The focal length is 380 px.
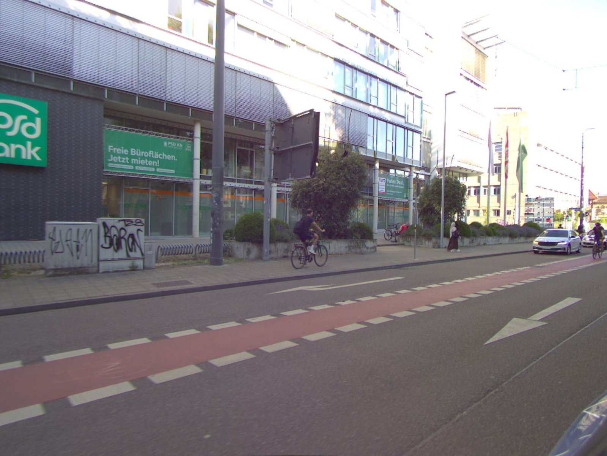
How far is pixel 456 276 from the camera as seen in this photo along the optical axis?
1139 centimetres

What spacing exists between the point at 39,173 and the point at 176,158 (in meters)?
6.43

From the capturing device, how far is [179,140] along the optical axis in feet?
66.1

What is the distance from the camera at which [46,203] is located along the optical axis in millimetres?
15600

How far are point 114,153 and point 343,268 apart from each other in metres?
12.8

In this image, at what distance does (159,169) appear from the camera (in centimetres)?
1944

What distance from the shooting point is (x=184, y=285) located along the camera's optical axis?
8782 mm

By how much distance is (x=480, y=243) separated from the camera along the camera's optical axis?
2527 cm

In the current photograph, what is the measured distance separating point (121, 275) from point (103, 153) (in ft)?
34.6

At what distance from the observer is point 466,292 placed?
8.66 meters

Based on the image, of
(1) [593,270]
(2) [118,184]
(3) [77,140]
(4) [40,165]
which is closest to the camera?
(1) [593,270]

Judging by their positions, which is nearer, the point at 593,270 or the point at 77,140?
the point at 593,270

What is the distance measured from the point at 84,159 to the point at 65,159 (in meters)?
0.71

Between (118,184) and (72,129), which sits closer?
(72,129)

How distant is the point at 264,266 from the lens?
11861 millimetres

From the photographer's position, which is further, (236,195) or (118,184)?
(236,195)

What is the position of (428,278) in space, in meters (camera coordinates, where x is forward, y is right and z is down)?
(10.94, 3.58, 1.40)

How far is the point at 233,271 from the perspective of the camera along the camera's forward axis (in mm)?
10754

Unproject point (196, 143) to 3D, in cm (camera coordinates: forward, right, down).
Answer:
(2038, -585, -442)

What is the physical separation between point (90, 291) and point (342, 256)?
9.69 meters

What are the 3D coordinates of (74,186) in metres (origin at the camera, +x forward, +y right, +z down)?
(16.34, -10.12, -1.76)

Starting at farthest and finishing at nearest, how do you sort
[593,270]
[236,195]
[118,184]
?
[236,195]
[118,184]
[593,270]

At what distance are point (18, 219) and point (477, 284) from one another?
1700 cm
